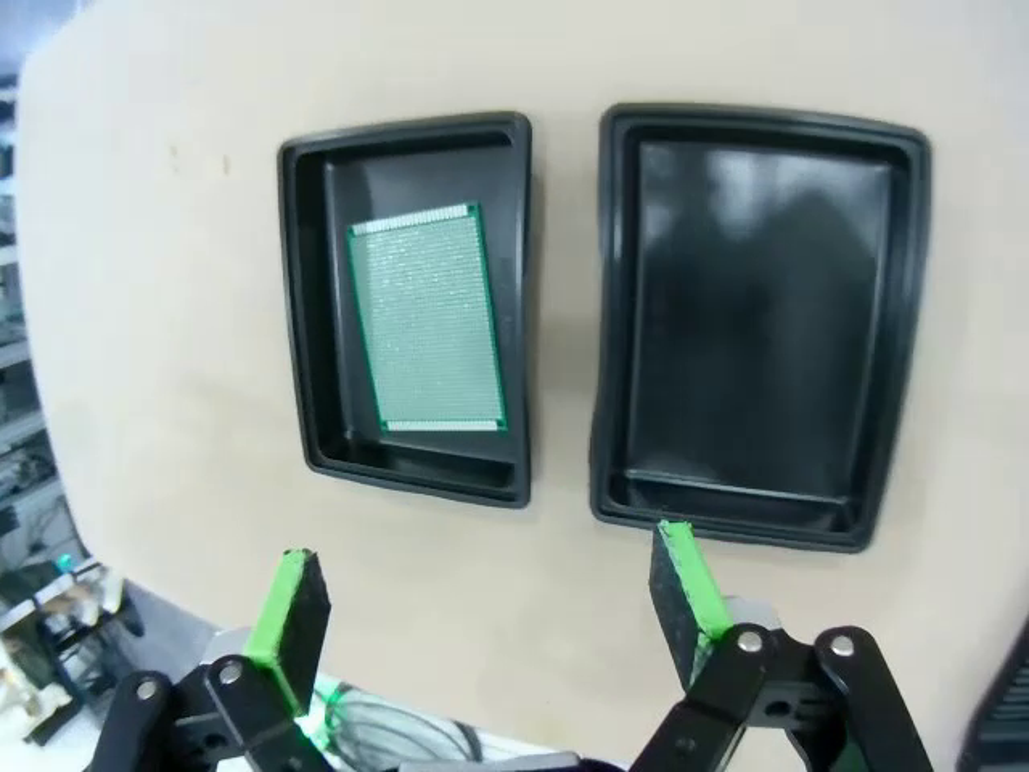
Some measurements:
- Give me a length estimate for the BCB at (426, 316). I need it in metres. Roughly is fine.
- roughly 0.12 metres
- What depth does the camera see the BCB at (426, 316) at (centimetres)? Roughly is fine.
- roughly 31 centimetres
